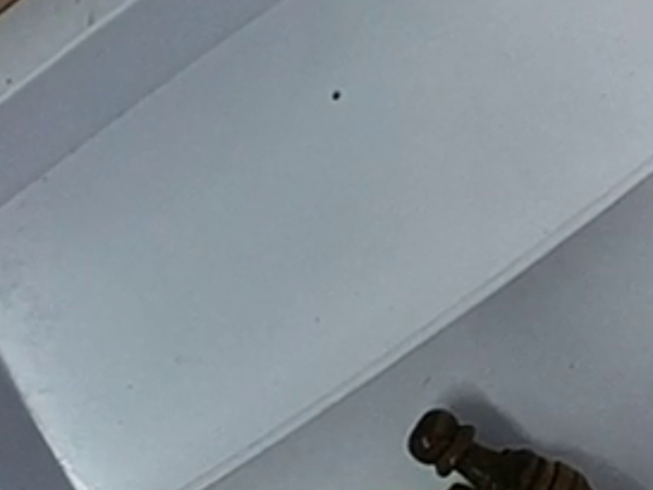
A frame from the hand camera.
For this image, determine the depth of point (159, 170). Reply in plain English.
Looking through the camera, point (159, 170) is about 17.5 cm away.
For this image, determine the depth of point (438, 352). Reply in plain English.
Looking through the camera, point (438, 352) is about 16.3 cm away.
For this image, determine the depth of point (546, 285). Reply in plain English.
Looking through the camera, point (546, 285) is about 16.1 cm away.
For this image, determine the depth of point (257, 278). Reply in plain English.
Looking through the camera, point (257, 278) is about 17.0 cm away.
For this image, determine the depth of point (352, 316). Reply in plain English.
Looking through the camera, point (352, 316) is about 16.6 cm away.
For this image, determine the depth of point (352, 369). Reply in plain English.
Looking through the camera, point (352, 369) is about 16.5 cm away.
